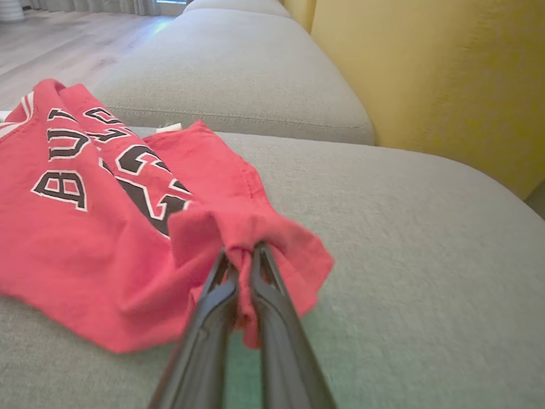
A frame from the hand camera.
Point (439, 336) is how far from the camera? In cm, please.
About 17.6 centimetres from the camera.
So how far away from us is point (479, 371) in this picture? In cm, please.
It's 16.4 centimetres away.
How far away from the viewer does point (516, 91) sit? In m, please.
The depth is 0.447 metres.
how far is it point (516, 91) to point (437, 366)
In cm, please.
Around 46.5 centimetres.
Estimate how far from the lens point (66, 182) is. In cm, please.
Somewhere near 19.3 centimetres.
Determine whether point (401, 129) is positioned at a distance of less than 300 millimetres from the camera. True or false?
false
